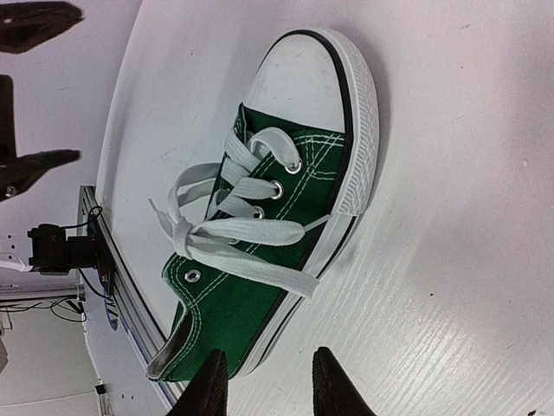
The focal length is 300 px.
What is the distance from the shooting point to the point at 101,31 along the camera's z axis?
47.3 cm

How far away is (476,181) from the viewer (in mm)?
114

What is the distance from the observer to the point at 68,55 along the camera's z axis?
1.489ft

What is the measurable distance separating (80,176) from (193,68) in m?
0.47

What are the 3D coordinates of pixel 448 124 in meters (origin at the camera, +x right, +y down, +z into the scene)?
(0.086, -0.041, 0.123)

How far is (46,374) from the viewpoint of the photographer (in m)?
1.15

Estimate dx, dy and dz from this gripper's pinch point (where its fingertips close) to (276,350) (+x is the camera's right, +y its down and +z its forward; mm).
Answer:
(2, 53, 109)

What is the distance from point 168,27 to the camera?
0.36 m

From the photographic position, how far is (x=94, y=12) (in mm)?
443

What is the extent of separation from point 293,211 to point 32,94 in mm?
620

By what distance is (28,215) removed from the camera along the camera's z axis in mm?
545

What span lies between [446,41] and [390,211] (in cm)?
9.6

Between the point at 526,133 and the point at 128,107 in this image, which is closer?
the point at 526,133

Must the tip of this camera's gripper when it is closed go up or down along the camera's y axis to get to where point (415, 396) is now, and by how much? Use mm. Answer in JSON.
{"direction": "down", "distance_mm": 51}

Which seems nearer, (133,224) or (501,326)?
(501,326)

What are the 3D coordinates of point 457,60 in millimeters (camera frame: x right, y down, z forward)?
(94, -74, 116)

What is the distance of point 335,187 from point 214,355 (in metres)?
0.09

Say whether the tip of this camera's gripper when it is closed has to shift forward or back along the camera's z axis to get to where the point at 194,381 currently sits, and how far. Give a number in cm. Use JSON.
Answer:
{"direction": "back", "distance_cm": 2.3}

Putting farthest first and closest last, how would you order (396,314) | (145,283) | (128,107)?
(128,107) > (145,283) > (396,314)

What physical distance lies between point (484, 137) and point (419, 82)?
0.146ft

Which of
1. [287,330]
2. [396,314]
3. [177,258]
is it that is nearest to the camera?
[396,314]

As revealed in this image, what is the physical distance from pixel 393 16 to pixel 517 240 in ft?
0.45

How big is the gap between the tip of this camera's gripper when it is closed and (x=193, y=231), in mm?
80

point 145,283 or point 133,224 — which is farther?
point 133,224

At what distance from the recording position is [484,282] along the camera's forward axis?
0.11 m

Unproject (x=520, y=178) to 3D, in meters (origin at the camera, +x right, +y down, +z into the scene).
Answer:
(0.110, -0.013, 0.099)

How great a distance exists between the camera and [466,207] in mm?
118
